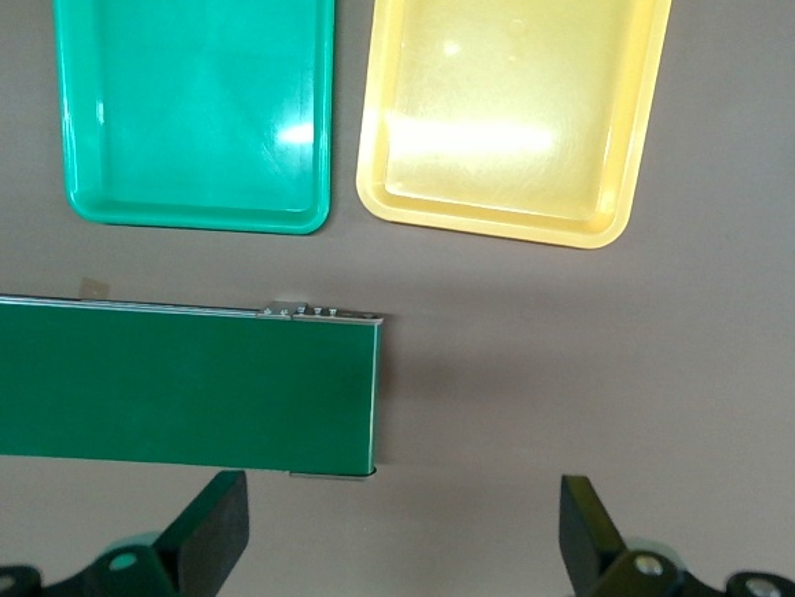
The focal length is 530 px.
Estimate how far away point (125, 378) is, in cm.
49.2
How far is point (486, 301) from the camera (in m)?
0.554
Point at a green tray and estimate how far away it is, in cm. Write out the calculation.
Pixel: (197, 63)
Edges: (61, 97), (330, 97)
Apparent size = 330 - 61 = 269 px
Actual size ≈ 25.1 cm
Distance from the camera = focal length · actual size / apparent size = 530 · 25.1 / 269 = 49.5 cm
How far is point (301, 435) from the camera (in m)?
0.505
